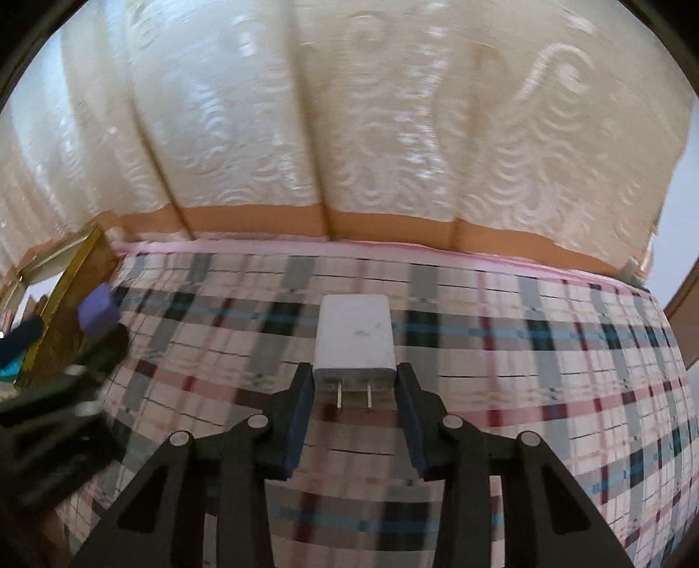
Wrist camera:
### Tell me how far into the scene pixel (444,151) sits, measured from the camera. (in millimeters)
139

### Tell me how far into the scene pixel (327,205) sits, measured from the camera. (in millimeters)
193

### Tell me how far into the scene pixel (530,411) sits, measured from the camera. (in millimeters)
116

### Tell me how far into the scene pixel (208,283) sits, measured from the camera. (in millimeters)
181

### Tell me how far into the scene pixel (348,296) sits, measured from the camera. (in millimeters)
151

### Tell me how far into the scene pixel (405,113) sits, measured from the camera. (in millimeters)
125

